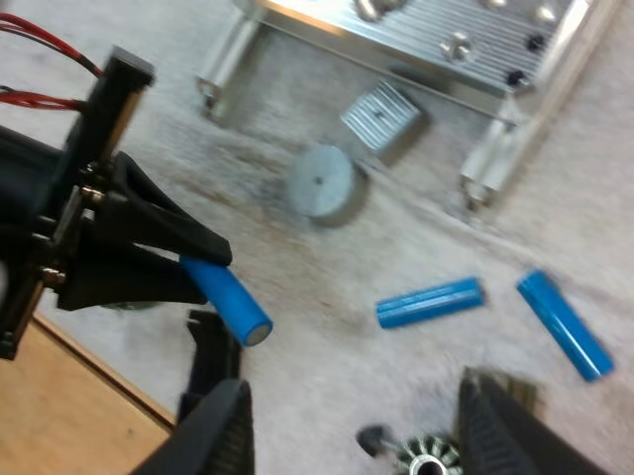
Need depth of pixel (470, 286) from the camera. 14.1 inches
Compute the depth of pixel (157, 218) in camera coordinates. 10.9 inches
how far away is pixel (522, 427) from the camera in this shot 3.3 inches
